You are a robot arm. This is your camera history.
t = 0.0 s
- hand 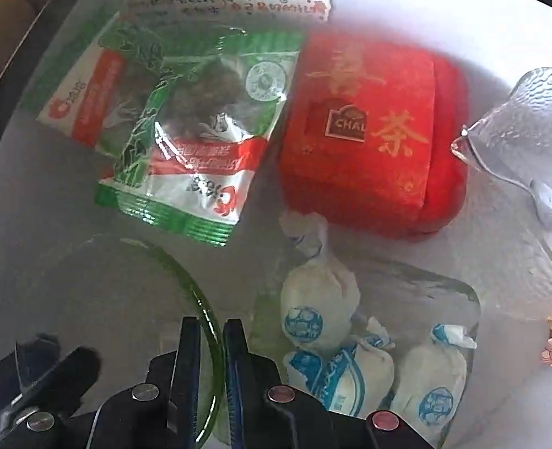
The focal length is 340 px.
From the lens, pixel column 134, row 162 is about 12.1 cm away.
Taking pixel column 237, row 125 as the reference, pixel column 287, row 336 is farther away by 2.6 cm.
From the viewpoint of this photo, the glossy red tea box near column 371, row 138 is 11.9 cm away.
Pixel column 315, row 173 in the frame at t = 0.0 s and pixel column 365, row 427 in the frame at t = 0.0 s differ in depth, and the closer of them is pixel column 365, row 427 in the frame at t = 0.0 s.
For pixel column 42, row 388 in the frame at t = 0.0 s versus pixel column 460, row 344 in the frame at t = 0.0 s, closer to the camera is pixel column 42, row 388 in the frame at t = 0.0 s.
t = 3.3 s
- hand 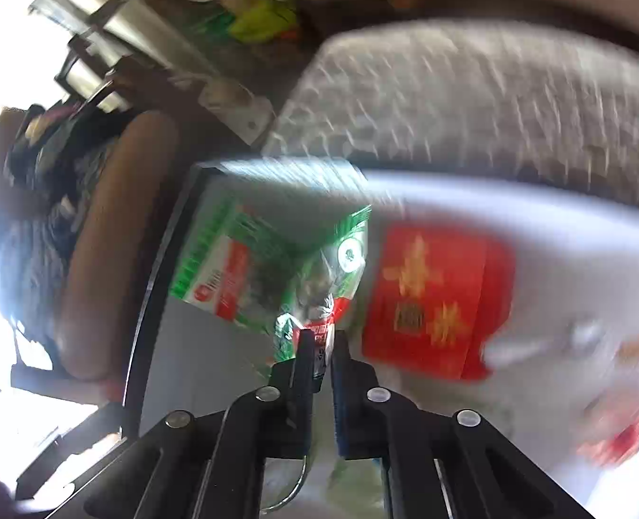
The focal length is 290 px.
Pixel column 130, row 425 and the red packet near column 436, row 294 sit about 21.5 cm from each other.
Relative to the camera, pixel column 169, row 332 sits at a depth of 16.9 cm.
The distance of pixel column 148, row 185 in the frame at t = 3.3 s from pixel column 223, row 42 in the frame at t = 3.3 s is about 89.4 cm.
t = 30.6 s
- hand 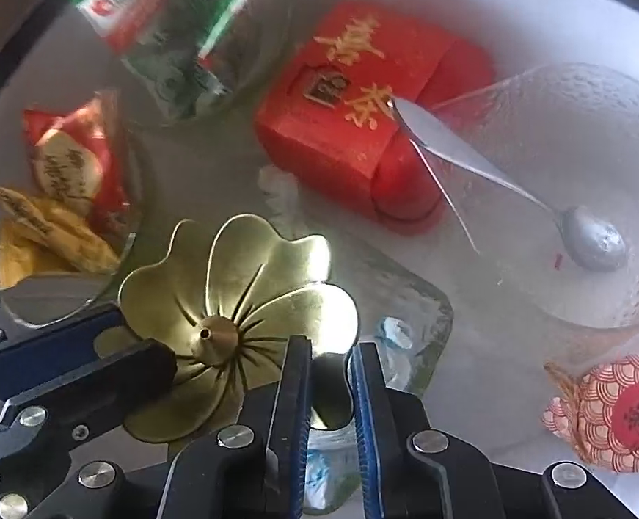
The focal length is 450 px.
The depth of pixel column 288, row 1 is 16.8 cm.
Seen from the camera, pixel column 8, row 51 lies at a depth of 16.5 cm.
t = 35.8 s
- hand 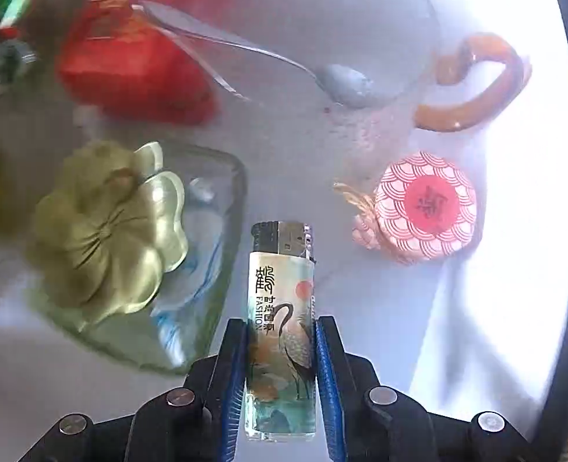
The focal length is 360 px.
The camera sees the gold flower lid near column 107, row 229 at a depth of 14.2 cm.
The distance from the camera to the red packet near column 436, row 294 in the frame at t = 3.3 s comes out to 13.6 cm.
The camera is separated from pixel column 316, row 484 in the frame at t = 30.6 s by 15.9 cm.
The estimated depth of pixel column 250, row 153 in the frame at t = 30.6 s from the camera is 20.0 cm.
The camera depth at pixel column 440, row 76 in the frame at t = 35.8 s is 12.9 cm.
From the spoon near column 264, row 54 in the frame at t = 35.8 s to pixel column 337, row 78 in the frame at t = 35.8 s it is 3.9 cm.
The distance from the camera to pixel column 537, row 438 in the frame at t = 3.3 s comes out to 12.5 cm.
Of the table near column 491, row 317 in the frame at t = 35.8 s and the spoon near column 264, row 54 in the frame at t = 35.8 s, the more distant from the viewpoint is the spoon.
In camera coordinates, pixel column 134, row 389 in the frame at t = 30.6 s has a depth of 11.8 cm.
